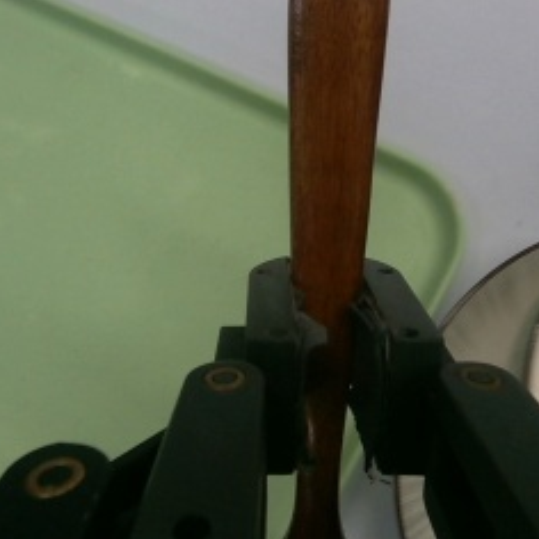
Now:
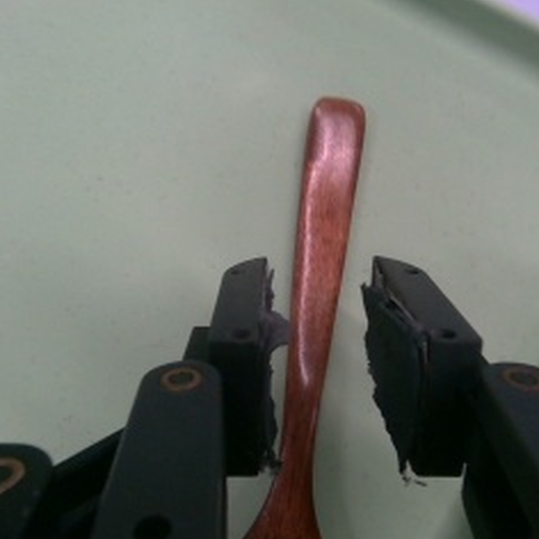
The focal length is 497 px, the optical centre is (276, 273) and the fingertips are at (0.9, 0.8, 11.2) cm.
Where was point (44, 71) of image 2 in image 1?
[49, 189]
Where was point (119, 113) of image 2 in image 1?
[101, 213]
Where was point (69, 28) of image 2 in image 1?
[64, 158]
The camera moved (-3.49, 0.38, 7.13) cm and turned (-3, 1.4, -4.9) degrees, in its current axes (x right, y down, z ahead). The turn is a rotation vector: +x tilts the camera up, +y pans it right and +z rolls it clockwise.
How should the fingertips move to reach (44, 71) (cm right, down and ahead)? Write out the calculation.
In image 1: (49, 189)
Lens distortion: small
Corrected for the turn = (49, 189) rotated by (3, -1.4, 4.9) degrees = (41, 141)
Parallax in y = 141 - 71 = 70 px
Pixels from centre = 141 - 273 = -132 px
Depth = (focal length * move down - pixels from centre * move ahead) / parallax = (497 * 0.38 - (-132) * 7.13) / 70 = (188.86 - (-941.16)) / 70 = 1130.02 / 70 = 16.1 cm
Right of the camera = (x - centre x) * depth / focal length = (44 - 276) * 16.1 / 497 = -7.5 cm
Down from the camera = (y - centre y) * depth / focal length = (71 - 273) * 16.1 / 497 = -6.5 cm
From the fingertips = (right, down, depth) - fingertips = (-7.5, -6.5, 16.1) - (0.9, 0.8, 11.2) = (-8.4, -7.3, 4.9) cm
Between the fingers? no
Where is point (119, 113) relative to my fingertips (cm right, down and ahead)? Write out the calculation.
In image 1: (101, 213)
Lens distortion: small
Corrected for the turn = (101, 213) rotated by (3, -1.4, 4.9) degrees = (93, 170)
Parallax in y = 170 - 113 = 57 px
Pixels from centre = 170 - 273 = -103 px
Depth = (focal length * move down - pixels from centre * move ahead) / parallax = (497 * 0.38 - (-103) * 7.13) / 57 = (188.86 - (-734.39)) / 57 = 923.25 / 57 = 16.2 cm
Right of the camera = (x - centre x) * depth / focal length = (119 - 276) * 16.2 / 497 = -5.1 cm
Down from the camera = (y - centre y) * depth / focal length = (113 - 273) * 16.2 / 497 = -5.2 cm
From the fingertips = (right, down, depth) - fingertips = (-5.1, -5.2, 16.2) - (0.9, 0.8, 11.2) = (-6.0, -6.0, 5.0) cm
Between the fingers? no
